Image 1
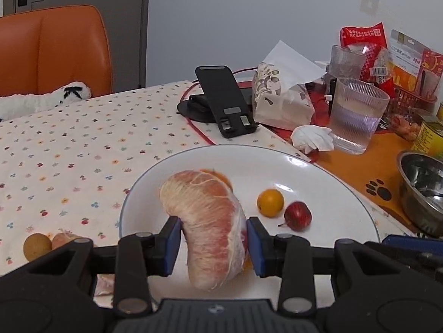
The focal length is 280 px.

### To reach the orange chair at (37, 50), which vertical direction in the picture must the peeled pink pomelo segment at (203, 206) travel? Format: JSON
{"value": "up"}

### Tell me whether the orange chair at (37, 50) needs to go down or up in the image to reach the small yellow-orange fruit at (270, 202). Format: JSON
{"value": "down"}

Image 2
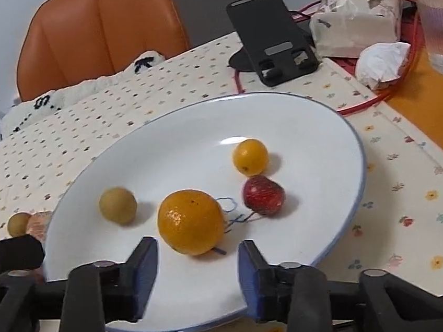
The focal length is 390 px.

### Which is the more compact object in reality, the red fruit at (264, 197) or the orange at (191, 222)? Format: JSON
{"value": "red fruit"}

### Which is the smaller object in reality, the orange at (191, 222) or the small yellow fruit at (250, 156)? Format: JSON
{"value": "small yellow fruit"}

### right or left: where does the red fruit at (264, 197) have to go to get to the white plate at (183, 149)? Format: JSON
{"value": "left"}

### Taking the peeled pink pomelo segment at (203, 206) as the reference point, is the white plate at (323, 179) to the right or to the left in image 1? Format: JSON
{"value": "right"}

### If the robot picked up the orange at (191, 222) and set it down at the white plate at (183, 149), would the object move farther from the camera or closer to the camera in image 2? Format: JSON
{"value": "farther"}

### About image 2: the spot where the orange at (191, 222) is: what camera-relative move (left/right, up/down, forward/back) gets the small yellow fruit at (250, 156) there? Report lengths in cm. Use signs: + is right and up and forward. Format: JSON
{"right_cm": -3.9, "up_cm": -3.5, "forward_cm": -5.2}

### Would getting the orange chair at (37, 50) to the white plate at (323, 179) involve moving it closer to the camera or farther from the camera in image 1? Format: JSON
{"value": "closer"}

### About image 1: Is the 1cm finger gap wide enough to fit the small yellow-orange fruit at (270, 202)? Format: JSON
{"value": false}

